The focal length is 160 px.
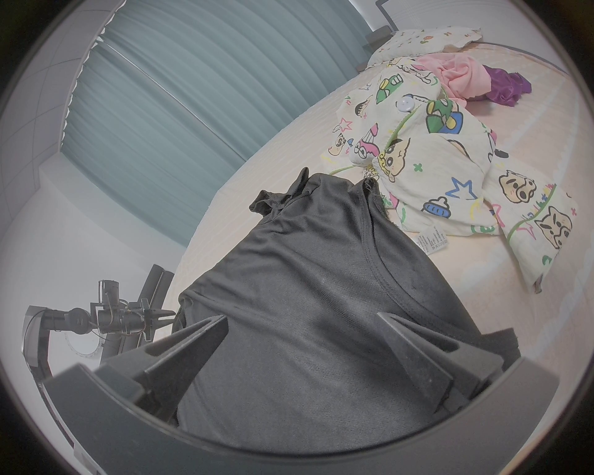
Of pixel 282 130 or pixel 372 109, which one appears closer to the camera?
pixel 372 109

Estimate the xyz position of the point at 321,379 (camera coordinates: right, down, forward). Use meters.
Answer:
(0.021, 0.119, 0.107)

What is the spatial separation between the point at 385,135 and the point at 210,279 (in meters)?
0.40

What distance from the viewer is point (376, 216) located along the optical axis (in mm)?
149

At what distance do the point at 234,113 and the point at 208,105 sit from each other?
9.87 inches

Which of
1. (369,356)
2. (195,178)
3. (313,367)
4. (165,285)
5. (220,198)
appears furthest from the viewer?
(165,285)

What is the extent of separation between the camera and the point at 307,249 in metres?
0.20

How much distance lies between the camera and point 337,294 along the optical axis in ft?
0.47

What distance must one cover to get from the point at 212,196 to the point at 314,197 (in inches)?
70.12

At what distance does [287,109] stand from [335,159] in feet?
4.39

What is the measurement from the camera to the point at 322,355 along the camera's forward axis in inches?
4.71

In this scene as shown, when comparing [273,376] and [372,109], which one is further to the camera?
[372,109]

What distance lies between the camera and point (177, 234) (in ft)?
6.51

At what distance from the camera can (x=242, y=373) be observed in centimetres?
15.8

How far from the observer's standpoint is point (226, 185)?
112.8 centimetres

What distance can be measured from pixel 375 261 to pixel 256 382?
0.607 ft

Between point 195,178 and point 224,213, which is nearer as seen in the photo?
point 224,213

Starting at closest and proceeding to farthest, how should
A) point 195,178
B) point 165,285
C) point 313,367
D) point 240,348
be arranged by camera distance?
point 313,367, point 240,348, point 195,178, point 165,285

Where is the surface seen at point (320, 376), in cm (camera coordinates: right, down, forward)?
(2.0, 11.7, 10.9)

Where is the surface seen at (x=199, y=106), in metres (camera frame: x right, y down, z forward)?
(-0.847, -1.145, 1.012)

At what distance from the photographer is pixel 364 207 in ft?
0.54

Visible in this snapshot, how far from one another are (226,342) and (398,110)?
347 millimetres

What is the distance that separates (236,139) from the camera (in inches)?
50.80
